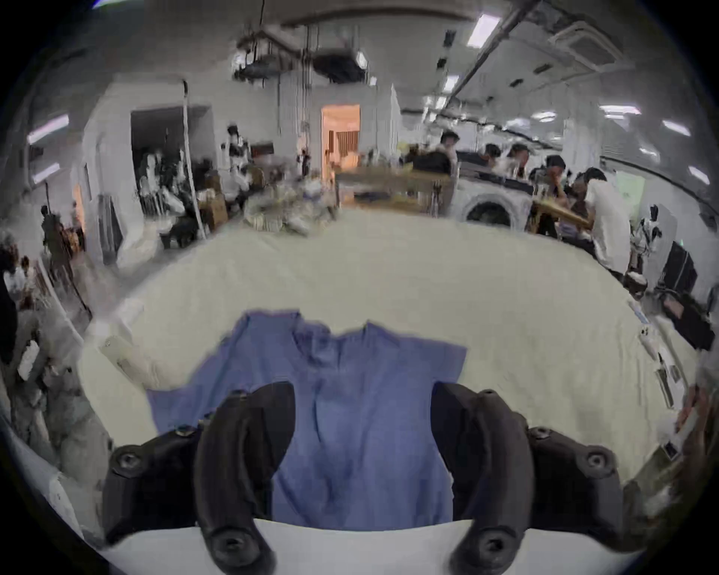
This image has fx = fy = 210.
How far would I have to move to get from the spot at (372, 432) to the spot at (179, 280) in a straight line? Answer in inches. Digits only. Answer: 21.9
Compute the depth of the spot at (220, 372) in camera coordinates. Answer in inches. Digits only. Answer: 9.2
Checking: how far is the spot at (284, 216) from my camera right now? Answer in inches. Digits only. Answer: 27.7
What's the range from the camera to the spot at (314, 123)? Answer in inches. Digits only. Answer: 191.9
Give the 3D distance separating the spot at (309, 142) and the spot at (314, 123). Answer in inches. Digits only. Answer: 23.5
